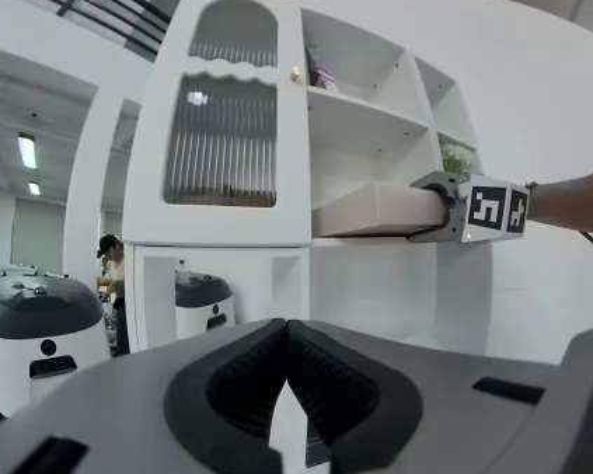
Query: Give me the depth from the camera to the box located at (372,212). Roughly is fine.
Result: That's 28 centimeters.
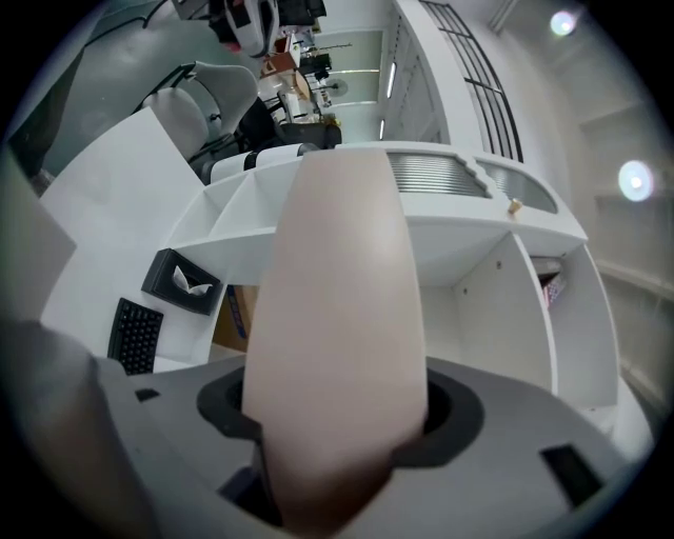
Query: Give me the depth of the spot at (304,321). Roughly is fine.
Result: That's 6 centimeters.
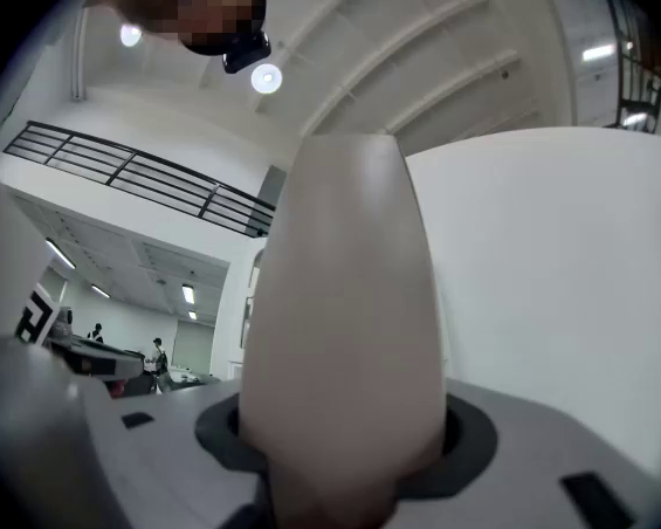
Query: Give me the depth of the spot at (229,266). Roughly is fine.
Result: That's 217 centimeters.
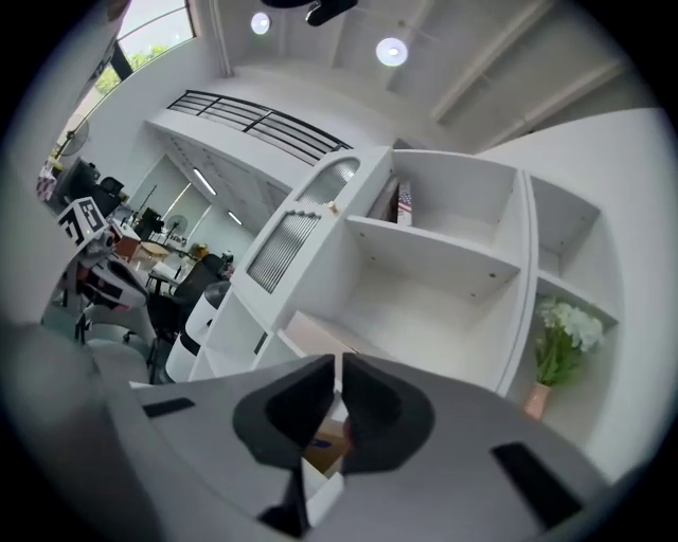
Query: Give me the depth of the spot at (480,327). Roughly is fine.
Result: That's 28 centimeters.
